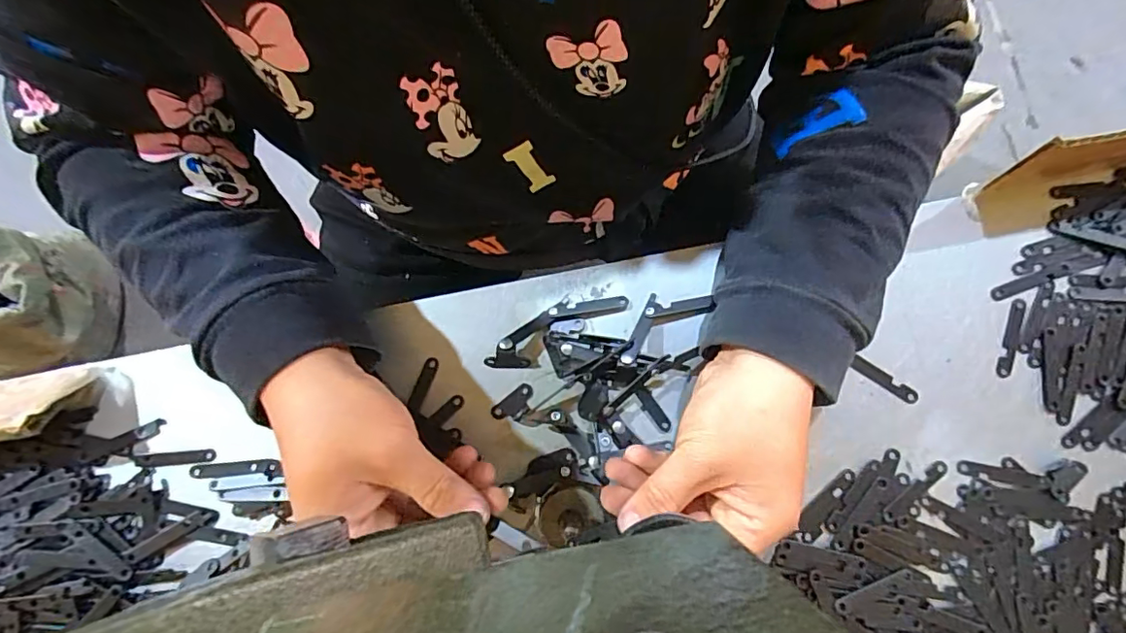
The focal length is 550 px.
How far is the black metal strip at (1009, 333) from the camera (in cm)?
34.7
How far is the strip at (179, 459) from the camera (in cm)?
34.8
